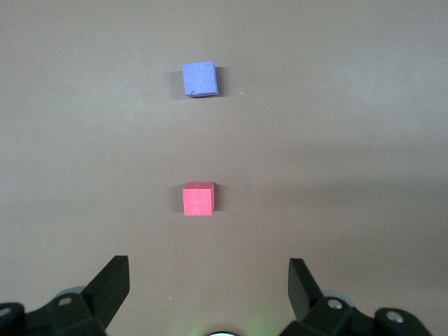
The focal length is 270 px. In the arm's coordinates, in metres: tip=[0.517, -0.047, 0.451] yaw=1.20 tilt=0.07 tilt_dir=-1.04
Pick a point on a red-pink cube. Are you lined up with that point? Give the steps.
Red-pink cube: pixel (199, 199)
Spot straight below the gripper: (230, 168)
Offset right in the picture ≈ -0.066 m
Offset up in the picture ≈ -0.058 m
Picture right, in the arm's axes = (cos(yaw), sin(yaw)) = (cos(1.20), sin(1.20)) = (0.362, 0.932)
Picture up, in the arm's axes = (-sin(yaw), cos(yaw)) = (-0.932, 0.362)
Move = offset right × picture right + offset up × picture up = -0.066 × (0.362, 0.932) + (-0.058) × (-0.932, 0.362) = (0.030, -0.083) m
New position = tip + move = (0.517, -0.047) + (0.030, -0.083) = (0.547, -0.130) m
Length of the move = √(0.030² + (-0.083)²) = 0.088 m
Lined up (within 0.02 m)? 0.088 ≥ 0.02, so no
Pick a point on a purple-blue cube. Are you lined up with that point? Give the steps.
Purple-blue cube: pixel (201, 78)
Spot straight below the gripper: (230, 168)
Offset right in the picture ≈ -0.052 m
Offset up in the picture ≈ 0.187 m
Picture right, in the arm's axes = (cos(yaw), sin(yaw)) = (cos(1.20), sin(1.20)) = (0.362, 0.932)
Picture up, in the arm's axes = (-sin(yaw), cos(yaw)) = (-0.932, 0.362)
Move = offset right × picture right + offset up × picture up = -0.052 × (0.362, 0.932) + 0.187 × (-0.932, 0.362) = (-0.193, 0.019) m
New position = tip + move = (0.517, -0.047) + (-0.193, 0.019) = (0.324, -0.028) m
Length of the move = √((-0.193)² + 0.019²) = 0.194 m
Lined up (within 0.02 m)? 0.194 ≥ 0.02, so no
